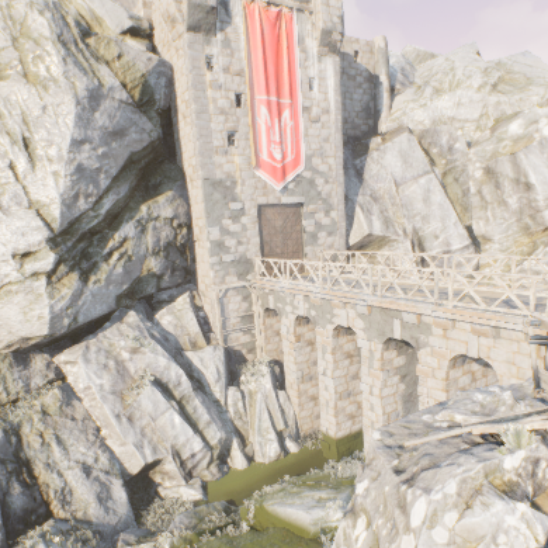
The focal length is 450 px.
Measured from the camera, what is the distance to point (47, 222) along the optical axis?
18.8 m

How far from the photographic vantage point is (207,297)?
2435 cm

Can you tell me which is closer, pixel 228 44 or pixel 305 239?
pixel 228 44

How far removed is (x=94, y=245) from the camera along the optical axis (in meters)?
20.8

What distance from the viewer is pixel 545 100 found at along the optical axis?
30779 mm

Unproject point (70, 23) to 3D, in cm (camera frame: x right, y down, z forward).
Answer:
(-894, -1089, 2166)

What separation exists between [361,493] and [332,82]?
25.5m

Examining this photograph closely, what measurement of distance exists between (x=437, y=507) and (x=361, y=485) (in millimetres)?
1436

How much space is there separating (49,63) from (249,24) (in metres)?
9.52

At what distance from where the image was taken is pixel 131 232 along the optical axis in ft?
71.7

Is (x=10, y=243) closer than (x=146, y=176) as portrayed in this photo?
Yes

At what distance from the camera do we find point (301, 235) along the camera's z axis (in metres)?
26.5

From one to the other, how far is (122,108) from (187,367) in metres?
12.4

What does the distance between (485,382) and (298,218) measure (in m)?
14.2

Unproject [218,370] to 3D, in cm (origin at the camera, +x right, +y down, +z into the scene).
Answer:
(-279, 495, 2240)

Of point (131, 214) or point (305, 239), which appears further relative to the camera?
point (305, 239)

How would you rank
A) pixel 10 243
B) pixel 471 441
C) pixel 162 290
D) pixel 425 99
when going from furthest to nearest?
pixel 425 99
pixel 162 290
pixel 10 243
pixel 471 441

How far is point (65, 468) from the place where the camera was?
1721 centimetres

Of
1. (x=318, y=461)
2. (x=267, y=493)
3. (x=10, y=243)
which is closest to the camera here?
(x=267, y=493)

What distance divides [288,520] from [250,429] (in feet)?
25.0

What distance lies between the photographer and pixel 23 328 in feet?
61.3

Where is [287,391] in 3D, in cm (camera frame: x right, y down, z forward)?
(72, 629, 2322)

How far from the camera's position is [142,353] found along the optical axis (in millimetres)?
20582
